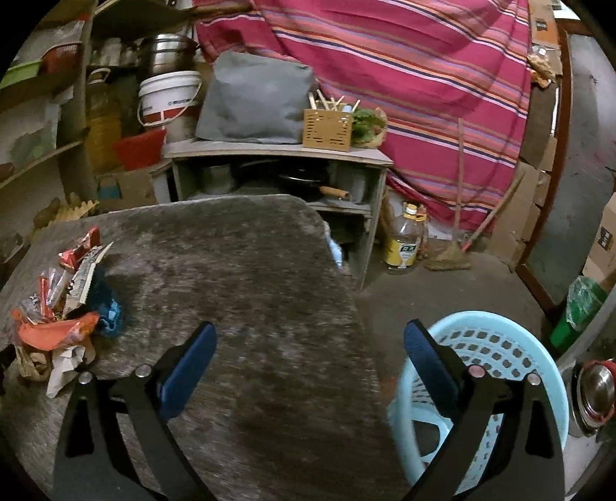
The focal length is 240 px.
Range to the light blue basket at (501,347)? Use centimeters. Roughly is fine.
Approximately 22 cm.
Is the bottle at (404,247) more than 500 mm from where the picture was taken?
yep
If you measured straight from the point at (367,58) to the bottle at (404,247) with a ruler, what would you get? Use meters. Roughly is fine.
About 0.89 m, straight-line.
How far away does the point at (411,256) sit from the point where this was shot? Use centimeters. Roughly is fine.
103 cm.
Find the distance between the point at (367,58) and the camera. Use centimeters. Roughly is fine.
Maybe 76 cm.
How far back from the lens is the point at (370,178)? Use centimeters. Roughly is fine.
Roughly 76 cm from the viewpoint.
